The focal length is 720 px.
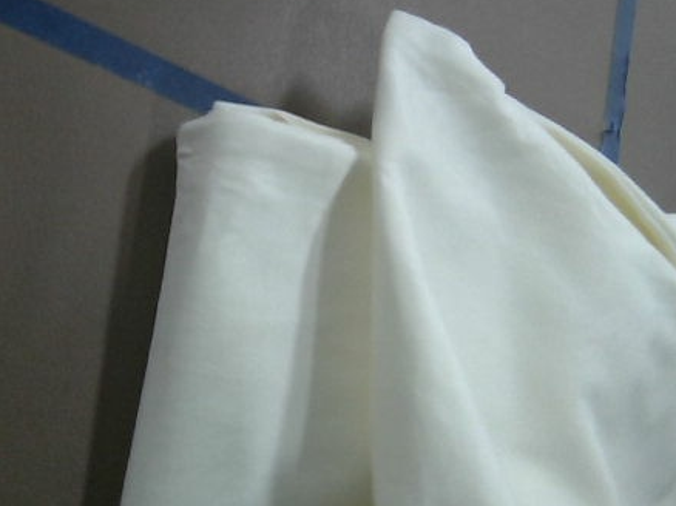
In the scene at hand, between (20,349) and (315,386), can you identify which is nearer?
(20,349)

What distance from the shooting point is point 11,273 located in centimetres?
15.9

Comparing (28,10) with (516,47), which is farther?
(516,47)

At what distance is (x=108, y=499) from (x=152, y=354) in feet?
0.114

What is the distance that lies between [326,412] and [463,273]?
57mm

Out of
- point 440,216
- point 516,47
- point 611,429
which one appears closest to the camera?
point 440,216

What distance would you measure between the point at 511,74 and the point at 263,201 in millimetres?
113

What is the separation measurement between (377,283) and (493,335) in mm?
46

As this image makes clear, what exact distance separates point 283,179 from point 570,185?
0.311 ft

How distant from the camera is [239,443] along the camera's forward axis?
0.568ft

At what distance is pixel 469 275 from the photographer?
0.687 ft

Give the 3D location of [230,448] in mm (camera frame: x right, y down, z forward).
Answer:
(-26, 47, 172)

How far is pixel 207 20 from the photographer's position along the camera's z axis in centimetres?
19.4

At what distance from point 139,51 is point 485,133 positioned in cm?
10.2

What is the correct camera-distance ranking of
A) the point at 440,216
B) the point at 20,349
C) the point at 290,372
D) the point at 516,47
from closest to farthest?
the point at 20,349 → the point at 290,372 → the point at 440,216 → the point at 516,47

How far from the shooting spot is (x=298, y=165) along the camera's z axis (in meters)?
0.188

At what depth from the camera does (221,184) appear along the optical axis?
180 millimetres

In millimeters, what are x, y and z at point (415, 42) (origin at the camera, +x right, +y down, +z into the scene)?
(22, -61, 211)

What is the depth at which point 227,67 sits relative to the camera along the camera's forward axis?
0.639ft

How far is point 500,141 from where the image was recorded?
8.59 inches

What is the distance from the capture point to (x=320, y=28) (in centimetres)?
21.2

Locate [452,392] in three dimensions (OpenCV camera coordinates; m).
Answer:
(0.028, 0.035, 0.179)
